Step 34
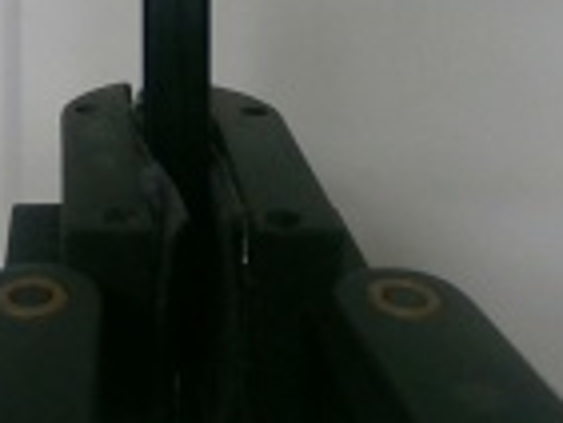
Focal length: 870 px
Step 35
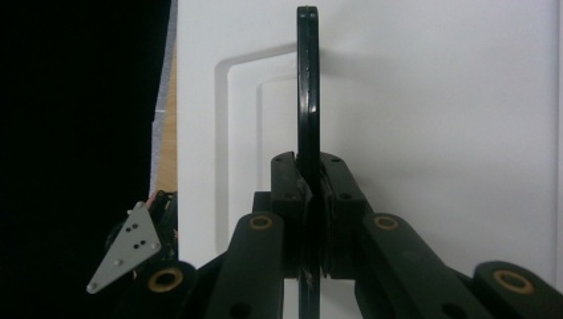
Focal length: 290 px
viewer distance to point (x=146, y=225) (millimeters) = 292
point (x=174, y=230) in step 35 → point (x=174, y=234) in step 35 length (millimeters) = 5
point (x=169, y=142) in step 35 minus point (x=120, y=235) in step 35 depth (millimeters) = 179
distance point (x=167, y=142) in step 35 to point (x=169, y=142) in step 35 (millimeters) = 4
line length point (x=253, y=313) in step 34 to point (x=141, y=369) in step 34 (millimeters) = 12
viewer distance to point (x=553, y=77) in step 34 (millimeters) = 158
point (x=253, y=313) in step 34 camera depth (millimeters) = 80
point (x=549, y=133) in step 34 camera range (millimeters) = 160
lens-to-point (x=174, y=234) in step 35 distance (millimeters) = 351
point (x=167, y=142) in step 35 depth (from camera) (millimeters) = 465
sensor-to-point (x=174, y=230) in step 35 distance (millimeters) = 352
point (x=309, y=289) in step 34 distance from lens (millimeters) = 81
